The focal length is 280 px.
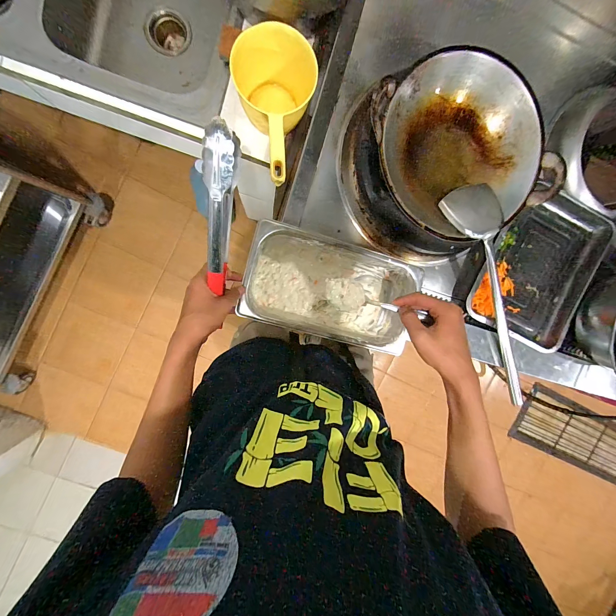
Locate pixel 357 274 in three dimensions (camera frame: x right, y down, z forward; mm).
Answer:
(102, -68, 571)

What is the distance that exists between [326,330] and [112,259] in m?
1.186

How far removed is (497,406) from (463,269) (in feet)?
4.291

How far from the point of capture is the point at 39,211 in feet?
3.161

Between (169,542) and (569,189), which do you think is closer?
(169,542)

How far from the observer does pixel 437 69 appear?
1.654 ft

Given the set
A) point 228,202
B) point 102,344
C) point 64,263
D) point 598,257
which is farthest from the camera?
point 102,344

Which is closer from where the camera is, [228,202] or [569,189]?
[228,202]

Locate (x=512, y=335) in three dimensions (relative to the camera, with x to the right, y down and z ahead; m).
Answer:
(0.469, 0.062, 0.640)

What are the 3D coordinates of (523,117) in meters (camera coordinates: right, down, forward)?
(0.416, -0.368, 0.538)

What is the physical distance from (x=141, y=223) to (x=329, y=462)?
1.448m

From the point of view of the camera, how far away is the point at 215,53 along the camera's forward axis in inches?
22.10

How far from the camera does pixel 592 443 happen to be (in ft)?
5.448

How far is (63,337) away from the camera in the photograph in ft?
3.914

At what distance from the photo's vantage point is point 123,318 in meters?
1.320

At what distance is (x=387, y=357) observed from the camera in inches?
55.73

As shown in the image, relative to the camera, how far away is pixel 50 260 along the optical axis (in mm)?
1015

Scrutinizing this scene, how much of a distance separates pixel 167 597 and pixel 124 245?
4.855 ft

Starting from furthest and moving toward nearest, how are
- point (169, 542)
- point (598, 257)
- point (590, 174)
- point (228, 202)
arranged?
point (590, 174)
point (598, 257)
point (228, 202)
point (169, 542)

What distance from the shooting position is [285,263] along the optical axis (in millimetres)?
534

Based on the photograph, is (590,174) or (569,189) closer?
(569,189)

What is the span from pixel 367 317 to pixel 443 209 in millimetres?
267

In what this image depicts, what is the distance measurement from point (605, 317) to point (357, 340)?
650 millimetres
